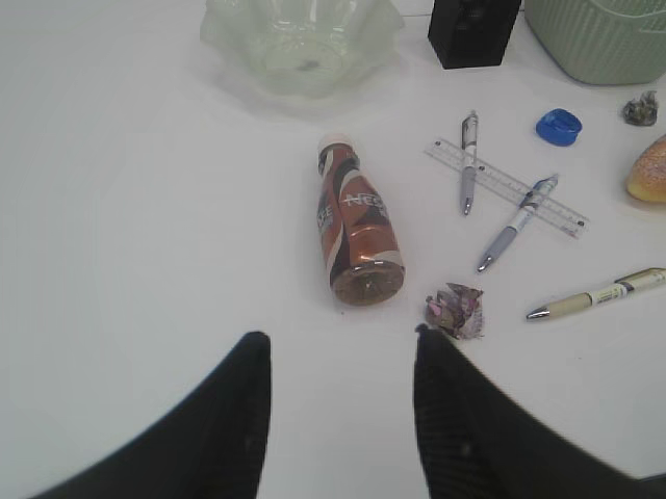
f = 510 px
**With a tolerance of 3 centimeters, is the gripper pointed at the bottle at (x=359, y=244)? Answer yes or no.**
No.

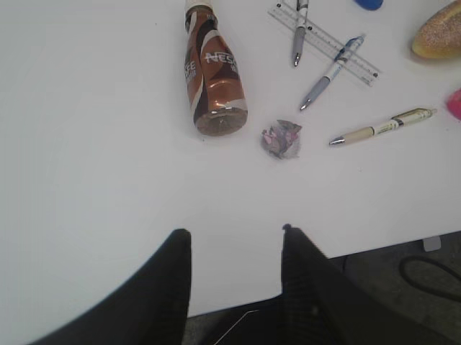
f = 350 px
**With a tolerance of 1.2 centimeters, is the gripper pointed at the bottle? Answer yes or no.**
No.

